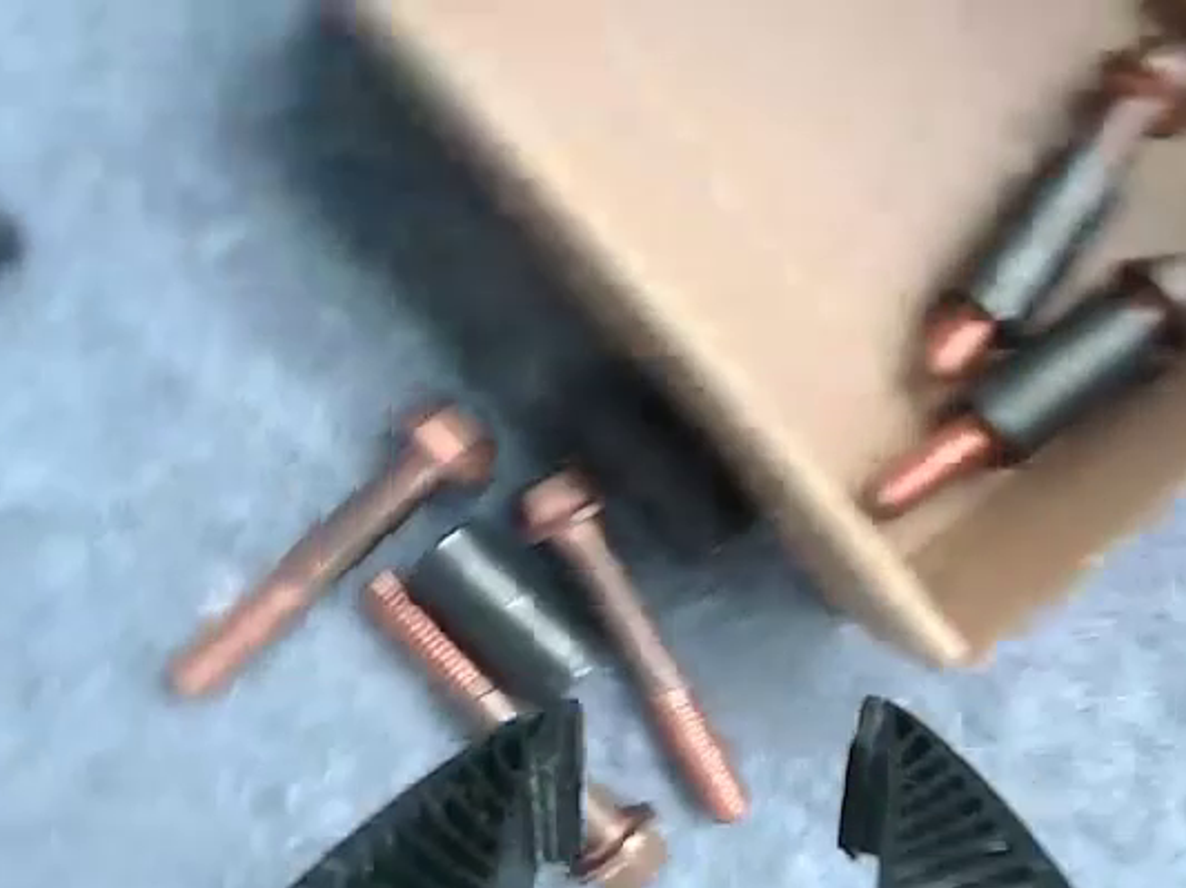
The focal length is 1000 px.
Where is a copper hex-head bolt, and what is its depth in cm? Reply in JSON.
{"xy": [559, 506], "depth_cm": 17.6}
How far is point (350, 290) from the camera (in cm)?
18.3
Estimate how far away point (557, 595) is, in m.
0.181
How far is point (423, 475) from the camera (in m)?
0.174
